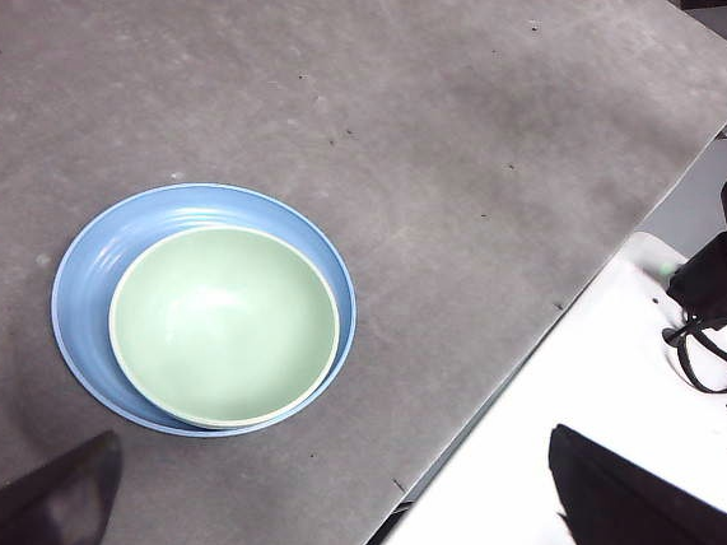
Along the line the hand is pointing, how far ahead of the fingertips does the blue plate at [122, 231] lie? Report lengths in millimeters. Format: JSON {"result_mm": 306}
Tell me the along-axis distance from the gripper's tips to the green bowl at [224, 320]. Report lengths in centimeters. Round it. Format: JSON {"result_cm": 28}
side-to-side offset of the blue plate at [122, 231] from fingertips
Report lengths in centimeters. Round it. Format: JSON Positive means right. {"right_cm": -16}
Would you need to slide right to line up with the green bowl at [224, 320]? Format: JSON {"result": false}
